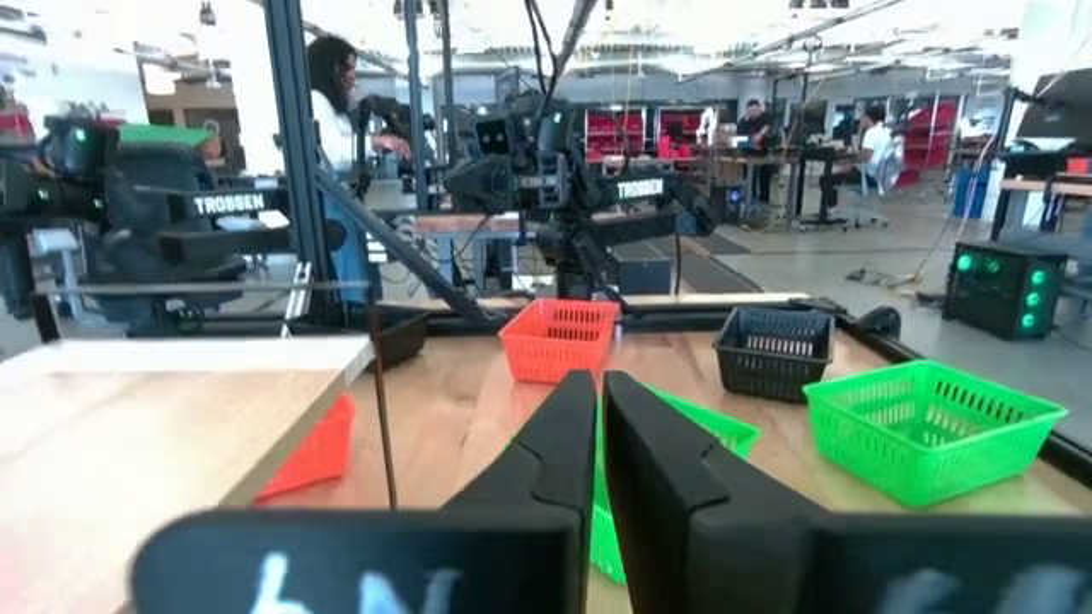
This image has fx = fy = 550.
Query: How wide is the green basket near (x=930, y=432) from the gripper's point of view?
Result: Best guess: 17.4 centimetres.
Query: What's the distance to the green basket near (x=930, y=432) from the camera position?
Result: I'd say 49.4 centimetres.
